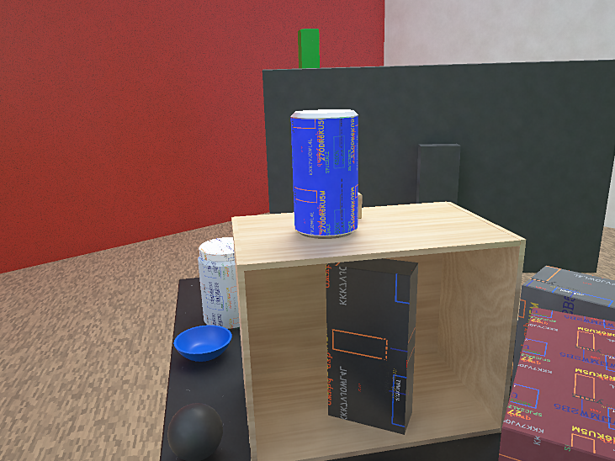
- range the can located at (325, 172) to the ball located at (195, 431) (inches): 11.1
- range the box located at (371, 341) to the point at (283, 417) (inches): 5.7
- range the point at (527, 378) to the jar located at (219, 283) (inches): 20.3
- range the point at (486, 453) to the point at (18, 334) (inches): 84.2
